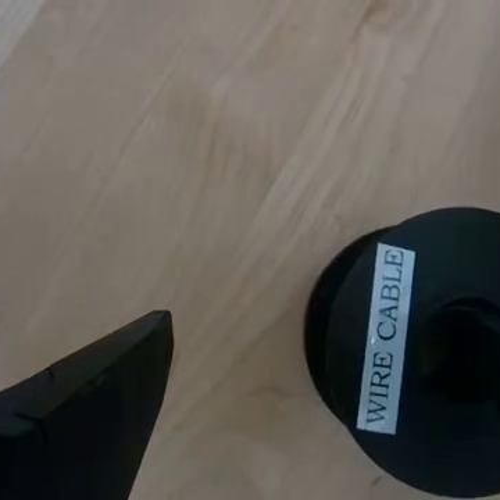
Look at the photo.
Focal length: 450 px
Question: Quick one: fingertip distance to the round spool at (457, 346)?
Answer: Roughly 0.032 m.

